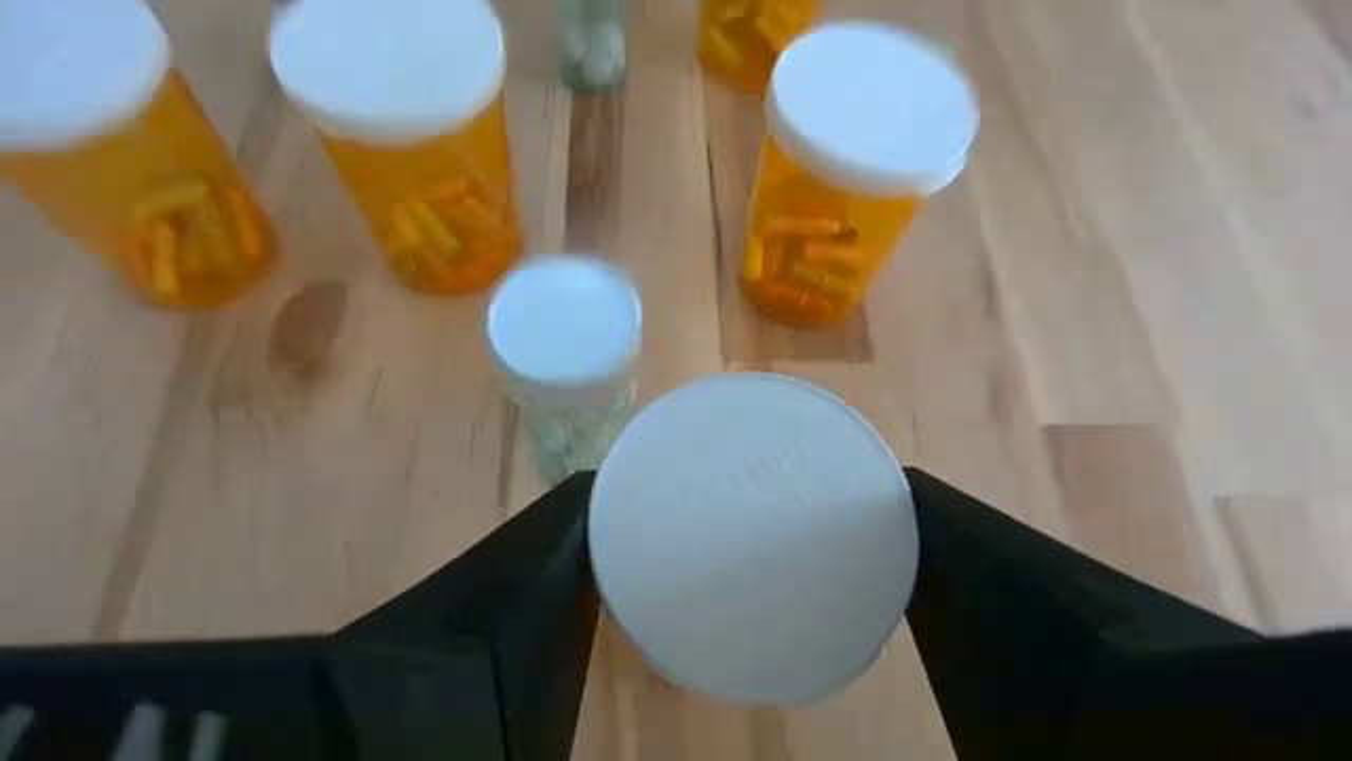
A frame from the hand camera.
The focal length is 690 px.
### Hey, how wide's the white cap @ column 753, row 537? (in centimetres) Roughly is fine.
Roughly 4 cm.

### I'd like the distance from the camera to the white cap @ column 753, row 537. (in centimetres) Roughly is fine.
Roughly 9 cm.

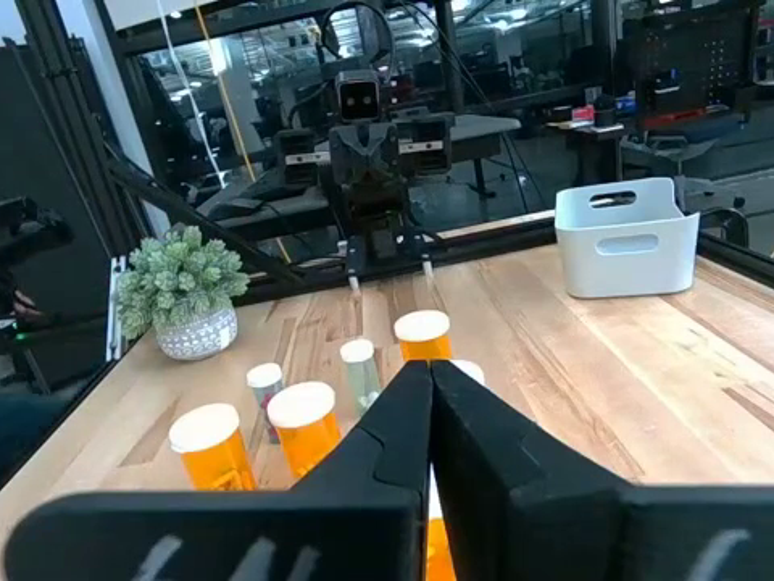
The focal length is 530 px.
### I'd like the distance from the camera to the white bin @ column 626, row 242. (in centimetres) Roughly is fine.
Roughly 53 cm.

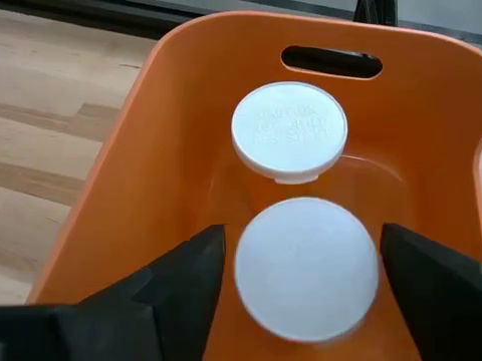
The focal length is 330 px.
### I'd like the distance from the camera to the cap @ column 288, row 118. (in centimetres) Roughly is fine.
Roughly 15 cm.

